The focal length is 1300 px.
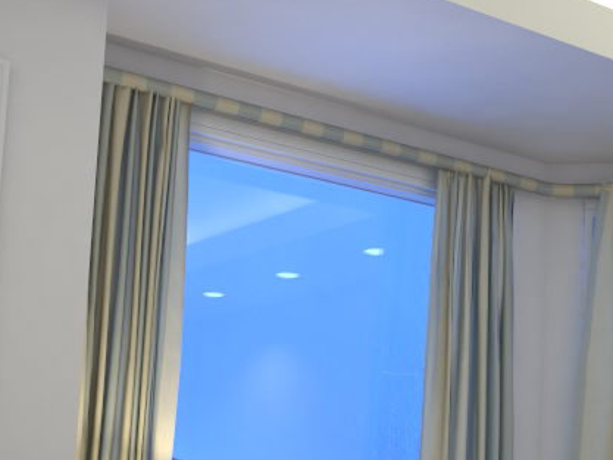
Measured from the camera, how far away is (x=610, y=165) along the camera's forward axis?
4682mm

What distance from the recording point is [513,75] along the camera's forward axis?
389 cm

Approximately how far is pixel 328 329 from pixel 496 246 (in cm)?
69

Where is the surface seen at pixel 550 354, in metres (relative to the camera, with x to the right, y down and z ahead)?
(0.87, 0.44, 4.57)

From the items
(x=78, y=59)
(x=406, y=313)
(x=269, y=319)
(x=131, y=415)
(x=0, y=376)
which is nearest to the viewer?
(x=0, y=376)

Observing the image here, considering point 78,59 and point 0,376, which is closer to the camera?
point 0,376

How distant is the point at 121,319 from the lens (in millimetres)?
3647

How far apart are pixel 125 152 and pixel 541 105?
1312mm

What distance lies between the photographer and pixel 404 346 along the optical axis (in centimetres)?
435

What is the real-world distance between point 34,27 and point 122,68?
1.86ft

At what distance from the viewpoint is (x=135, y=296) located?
3.68 metres

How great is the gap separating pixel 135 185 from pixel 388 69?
818 mm

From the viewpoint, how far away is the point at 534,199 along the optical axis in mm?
4677

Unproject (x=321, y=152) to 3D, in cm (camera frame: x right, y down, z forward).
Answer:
(5, -24, 418)

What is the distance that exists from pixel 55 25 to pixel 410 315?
162 cm

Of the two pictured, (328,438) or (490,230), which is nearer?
(328,438)

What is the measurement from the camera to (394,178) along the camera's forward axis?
4.33m

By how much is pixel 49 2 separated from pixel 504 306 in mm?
1876

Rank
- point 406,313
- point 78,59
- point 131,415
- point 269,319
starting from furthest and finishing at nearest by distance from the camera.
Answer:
point 406,313 → point 269,319 → point 131,415 → point 78,59

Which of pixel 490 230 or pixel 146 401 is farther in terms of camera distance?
pixel 490 230

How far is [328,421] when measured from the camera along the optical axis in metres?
4.13

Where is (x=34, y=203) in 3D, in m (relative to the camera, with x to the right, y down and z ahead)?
(-0.65, -0.06, 3.23)

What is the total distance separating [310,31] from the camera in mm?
3671
